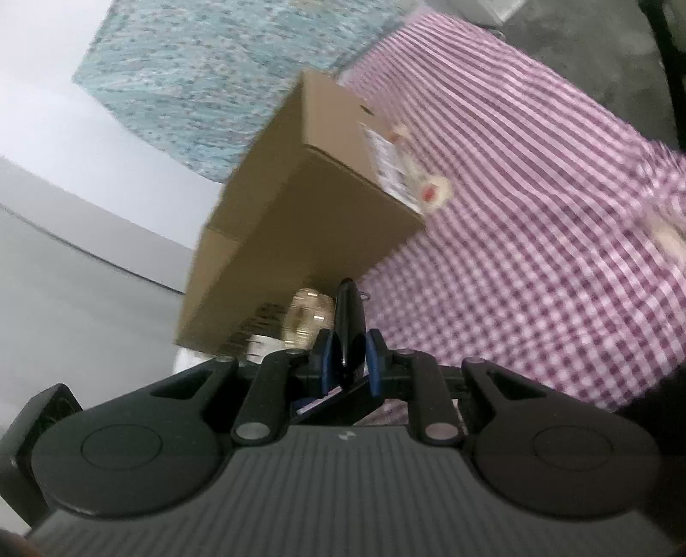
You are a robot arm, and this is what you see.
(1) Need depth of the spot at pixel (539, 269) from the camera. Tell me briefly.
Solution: 15 cm, roughly.
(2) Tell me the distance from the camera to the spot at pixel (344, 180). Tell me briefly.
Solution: Looks like 21 cm.
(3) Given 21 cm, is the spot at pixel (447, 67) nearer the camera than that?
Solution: no
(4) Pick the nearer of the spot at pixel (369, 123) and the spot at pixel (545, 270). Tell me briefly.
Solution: The spot at pixel (545, 270) is closest.
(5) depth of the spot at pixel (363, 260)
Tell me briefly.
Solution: It's 27 cm away.
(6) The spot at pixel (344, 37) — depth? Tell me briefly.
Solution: About 116 cm from the camera.
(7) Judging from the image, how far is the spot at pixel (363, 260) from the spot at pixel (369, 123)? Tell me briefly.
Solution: Close to 14 cm.
